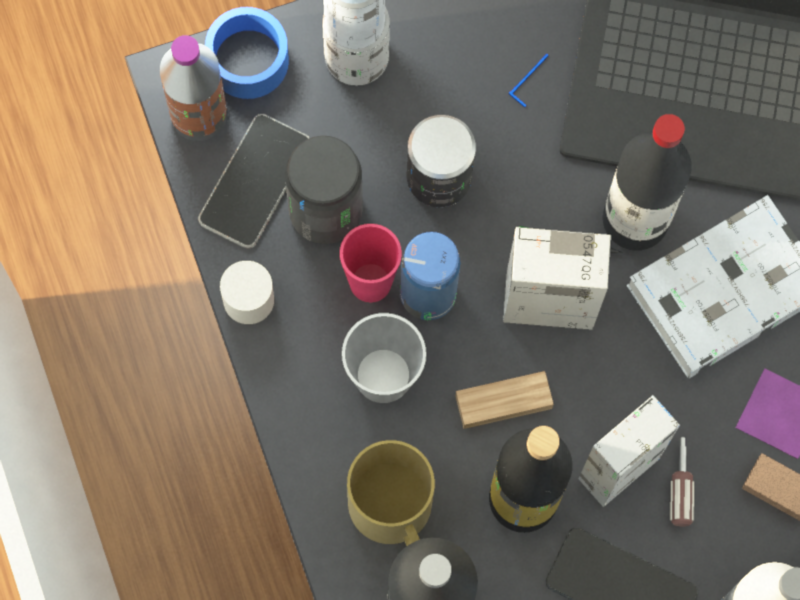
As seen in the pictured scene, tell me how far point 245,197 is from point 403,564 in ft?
1.793

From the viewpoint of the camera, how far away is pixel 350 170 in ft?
8.028

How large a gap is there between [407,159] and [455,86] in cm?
14.1

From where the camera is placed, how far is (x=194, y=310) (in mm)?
3373

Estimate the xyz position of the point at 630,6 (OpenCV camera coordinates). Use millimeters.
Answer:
(267, -340, 2646)

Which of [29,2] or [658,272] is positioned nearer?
[658,272]

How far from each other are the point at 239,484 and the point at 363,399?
2.668 feet

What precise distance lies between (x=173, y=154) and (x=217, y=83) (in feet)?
0.483

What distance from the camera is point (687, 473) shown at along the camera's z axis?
2.489 metres

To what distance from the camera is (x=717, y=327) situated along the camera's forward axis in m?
2.521

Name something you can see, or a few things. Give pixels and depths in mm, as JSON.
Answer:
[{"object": "box", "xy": [556, 278], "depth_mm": 2394}]

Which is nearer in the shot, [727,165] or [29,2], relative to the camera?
[727,165]

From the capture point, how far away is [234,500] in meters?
3.298

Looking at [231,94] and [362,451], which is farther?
[231,94]

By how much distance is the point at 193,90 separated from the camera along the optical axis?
2.465 metres

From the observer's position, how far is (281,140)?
2.601 meters

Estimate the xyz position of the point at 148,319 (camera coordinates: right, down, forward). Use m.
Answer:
(-0.371, 0.029, 3.369)

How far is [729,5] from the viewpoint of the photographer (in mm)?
2641
